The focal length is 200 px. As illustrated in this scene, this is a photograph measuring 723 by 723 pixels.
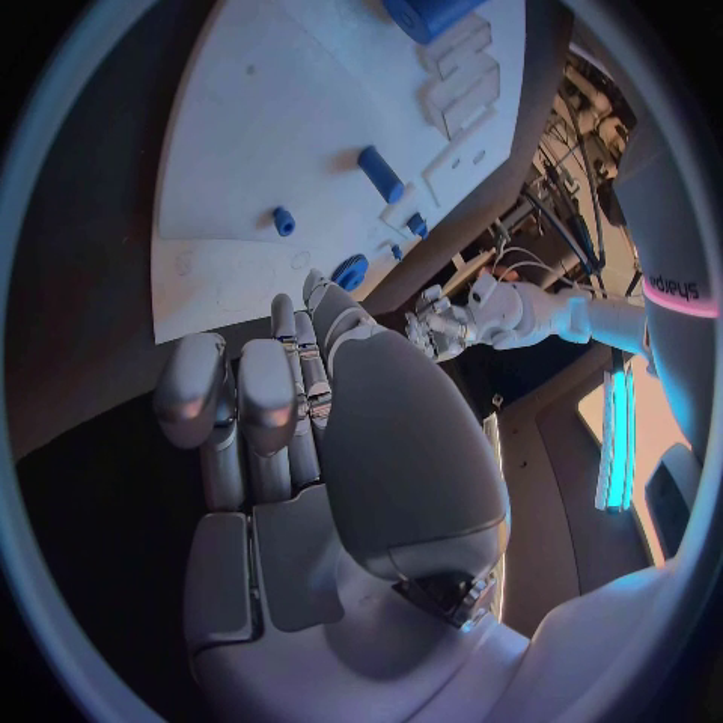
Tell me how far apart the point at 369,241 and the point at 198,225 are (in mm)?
210

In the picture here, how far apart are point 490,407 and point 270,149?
10.136ft

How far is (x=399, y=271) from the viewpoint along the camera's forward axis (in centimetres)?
44.7

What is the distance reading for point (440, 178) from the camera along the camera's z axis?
7.89 inches

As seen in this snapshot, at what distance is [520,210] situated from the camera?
903mm

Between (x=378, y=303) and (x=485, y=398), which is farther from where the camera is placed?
(x=485, y=398)

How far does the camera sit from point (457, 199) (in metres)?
0.277

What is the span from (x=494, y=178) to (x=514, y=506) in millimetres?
1981

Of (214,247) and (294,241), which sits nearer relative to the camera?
(214,247)

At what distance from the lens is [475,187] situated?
0.277 m

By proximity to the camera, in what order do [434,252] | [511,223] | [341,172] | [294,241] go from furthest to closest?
[511,223], [434,252], [294,241], [341,172]

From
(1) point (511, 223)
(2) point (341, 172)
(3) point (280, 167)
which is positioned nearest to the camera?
(3) point (280, 167)

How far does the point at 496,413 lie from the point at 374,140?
3.079 meters

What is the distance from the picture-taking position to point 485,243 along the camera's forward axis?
1.342m

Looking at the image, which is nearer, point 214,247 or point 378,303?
point 214,247

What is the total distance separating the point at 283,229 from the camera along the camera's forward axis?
0.401ft

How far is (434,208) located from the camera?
0.265 m

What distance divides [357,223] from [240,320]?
0.538ft

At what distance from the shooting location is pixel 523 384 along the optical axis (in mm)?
2304

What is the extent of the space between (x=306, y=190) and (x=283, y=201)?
0.061 feet

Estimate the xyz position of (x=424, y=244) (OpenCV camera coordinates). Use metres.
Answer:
(0.144, -0.198, 0.389)

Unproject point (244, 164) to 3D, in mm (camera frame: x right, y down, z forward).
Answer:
(-64, -91, 86)

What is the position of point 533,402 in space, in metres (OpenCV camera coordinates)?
(2.399, 0.448, 2.089)
